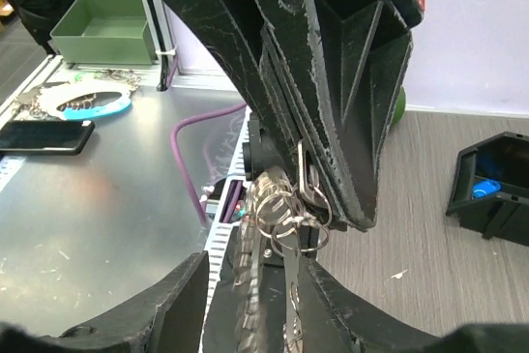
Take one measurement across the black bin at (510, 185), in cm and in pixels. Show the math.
Physical size ≈ 13.2 cm
Edges: (505, 239), (528, 136)
Size in pixels = √((528 - 505)² + (239 - 136)²) = 106 px
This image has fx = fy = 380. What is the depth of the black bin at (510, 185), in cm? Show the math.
Distance = focal length × physical size / size in pixels = 380 × 13.2 / 106 = 47.3 cm
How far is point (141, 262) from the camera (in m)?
0.478
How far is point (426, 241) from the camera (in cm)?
47.8
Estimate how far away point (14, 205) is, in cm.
54.7
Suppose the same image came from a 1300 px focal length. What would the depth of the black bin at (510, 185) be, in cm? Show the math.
Distance = focal length × physical size / size in pixels = 1300 × 13.2 / 106 = 161.9 cm
